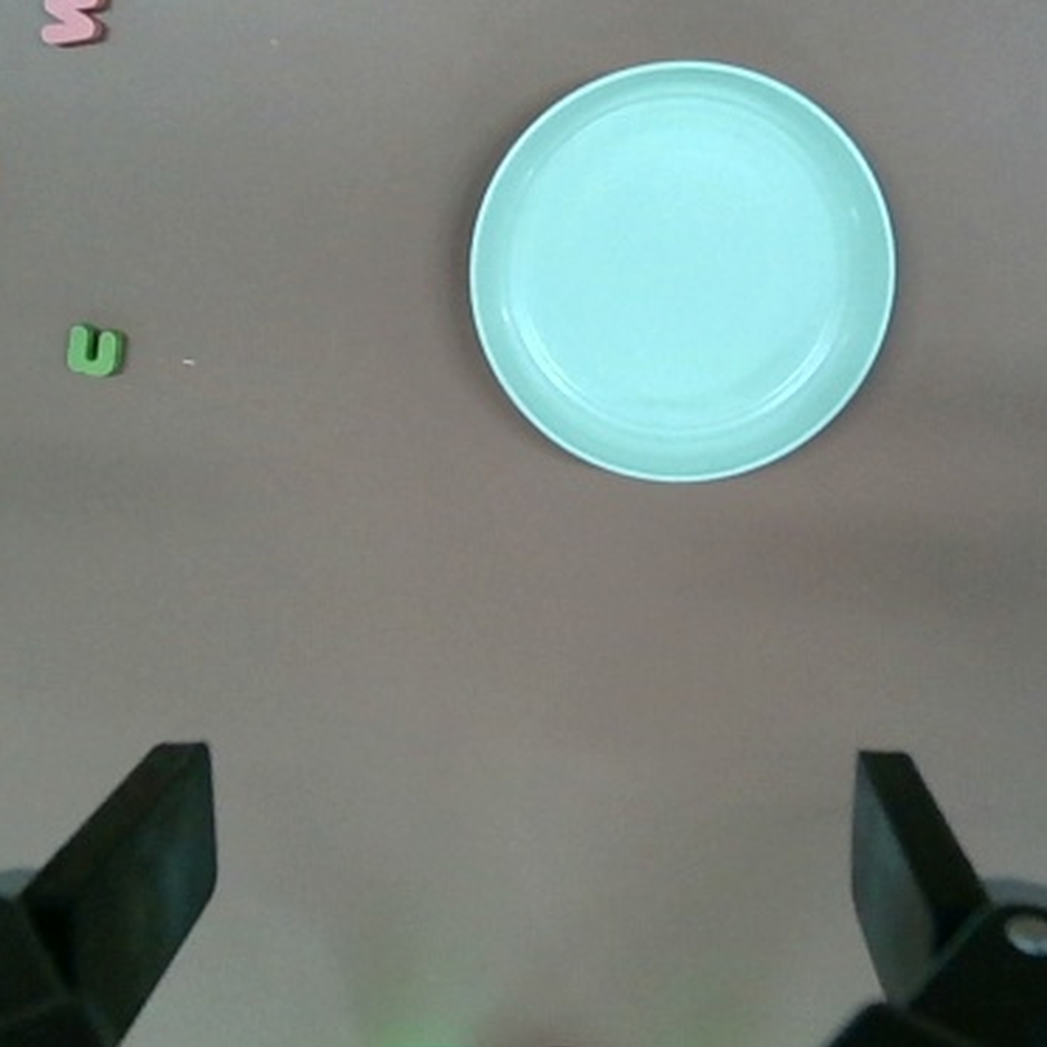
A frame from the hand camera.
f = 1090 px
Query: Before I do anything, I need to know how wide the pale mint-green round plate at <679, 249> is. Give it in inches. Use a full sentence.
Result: The pale mint-green round plate at <679, 249> is roughly 7.8 in across.
